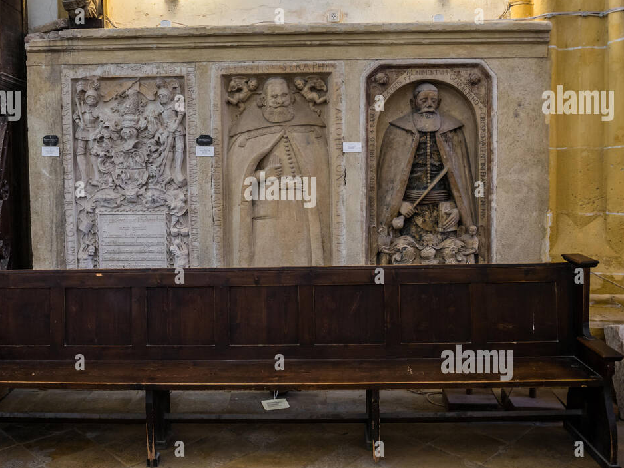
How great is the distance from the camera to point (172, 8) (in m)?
5.18

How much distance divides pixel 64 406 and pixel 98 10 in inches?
125

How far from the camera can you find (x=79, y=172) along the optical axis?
4.51 meters

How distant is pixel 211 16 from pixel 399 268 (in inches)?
128

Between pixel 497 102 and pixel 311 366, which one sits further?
pixel 497 102

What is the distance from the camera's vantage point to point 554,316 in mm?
3367

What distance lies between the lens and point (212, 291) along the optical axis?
3320 mm

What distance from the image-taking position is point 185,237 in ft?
15.0

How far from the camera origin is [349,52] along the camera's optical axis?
4.48 meters

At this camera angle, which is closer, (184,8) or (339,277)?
(339,277)

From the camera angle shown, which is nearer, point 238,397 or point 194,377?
point 194,377

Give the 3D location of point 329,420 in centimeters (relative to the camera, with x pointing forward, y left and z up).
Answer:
(308, -9, -102)

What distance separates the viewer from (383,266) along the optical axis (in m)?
3.30

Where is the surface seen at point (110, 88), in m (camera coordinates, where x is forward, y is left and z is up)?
(4.49, 1.67, 1.20)

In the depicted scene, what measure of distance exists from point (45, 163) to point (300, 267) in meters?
2.53

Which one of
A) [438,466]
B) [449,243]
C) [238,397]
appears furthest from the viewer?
[449,243]

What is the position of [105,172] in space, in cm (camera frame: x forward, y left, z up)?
(452, 171, 51)

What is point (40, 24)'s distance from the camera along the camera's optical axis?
499 centimetres

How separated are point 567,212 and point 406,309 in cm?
201

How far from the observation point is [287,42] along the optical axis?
14.6ft

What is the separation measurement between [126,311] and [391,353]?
5.23 feet

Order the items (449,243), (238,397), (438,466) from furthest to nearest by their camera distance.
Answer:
(449,243), (238,397), (438,466)

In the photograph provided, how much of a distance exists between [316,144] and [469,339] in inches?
84.8
